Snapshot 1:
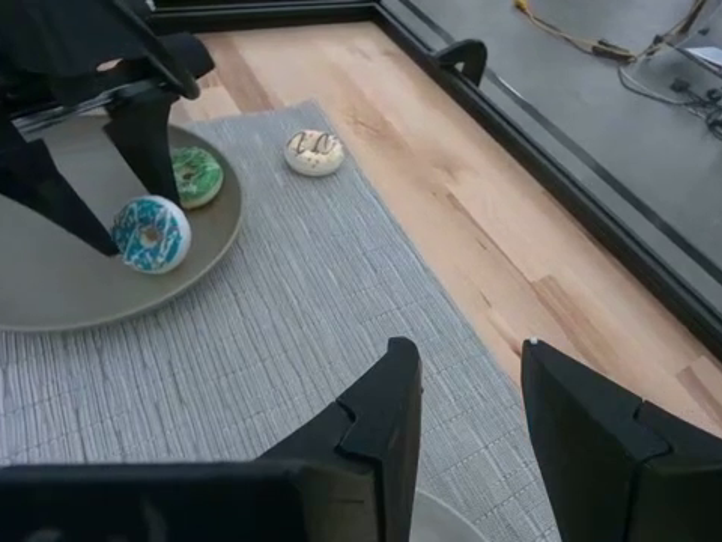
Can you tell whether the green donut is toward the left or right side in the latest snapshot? left
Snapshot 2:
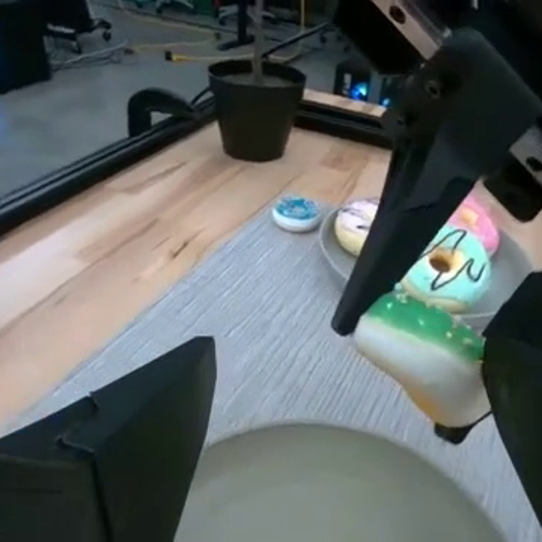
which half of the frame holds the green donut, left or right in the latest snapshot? right
